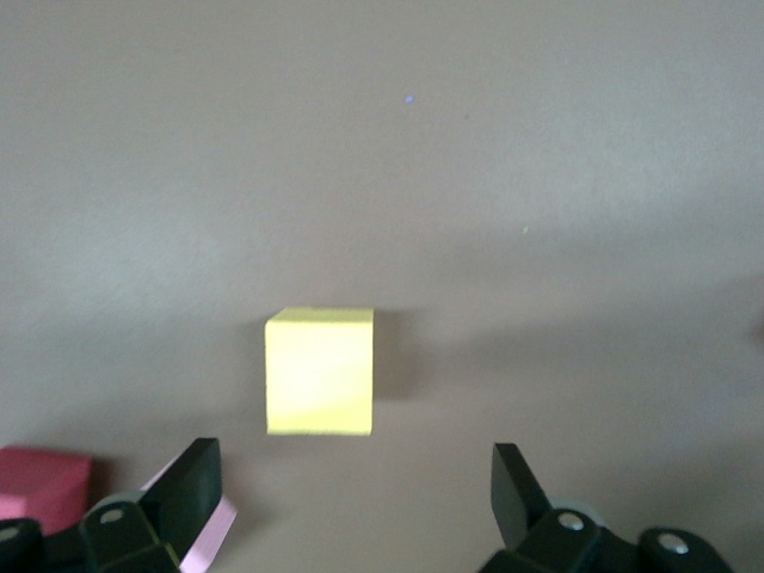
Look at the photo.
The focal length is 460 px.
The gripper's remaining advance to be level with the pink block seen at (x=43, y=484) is 11.6 cm.
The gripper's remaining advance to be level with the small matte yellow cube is 9.8 cm.
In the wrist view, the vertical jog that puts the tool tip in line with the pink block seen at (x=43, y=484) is 6.8 cm down.
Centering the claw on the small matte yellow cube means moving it 2.7 cm to the left and 2.2 cm up.
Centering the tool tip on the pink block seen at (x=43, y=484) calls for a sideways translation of 20.4 cm to the left.
